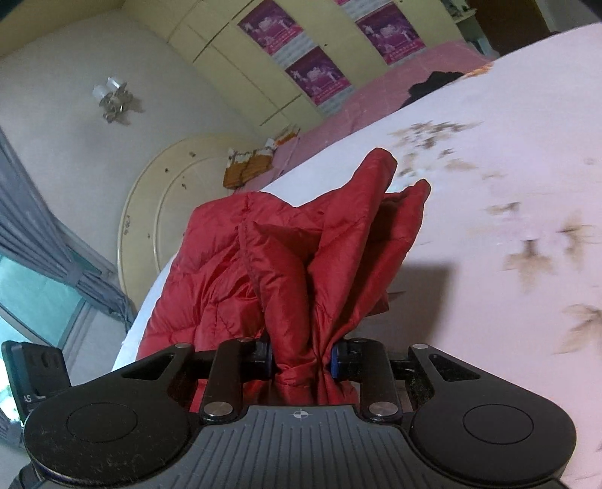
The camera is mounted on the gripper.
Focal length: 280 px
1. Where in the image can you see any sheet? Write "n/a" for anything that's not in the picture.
(508, 188)
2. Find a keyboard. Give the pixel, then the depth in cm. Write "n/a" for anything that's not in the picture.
n/a
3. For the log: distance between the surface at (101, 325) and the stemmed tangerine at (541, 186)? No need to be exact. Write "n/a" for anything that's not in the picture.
n/a
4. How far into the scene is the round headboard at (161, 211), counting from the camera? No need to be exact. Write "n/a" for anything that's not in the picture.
152 centimetres
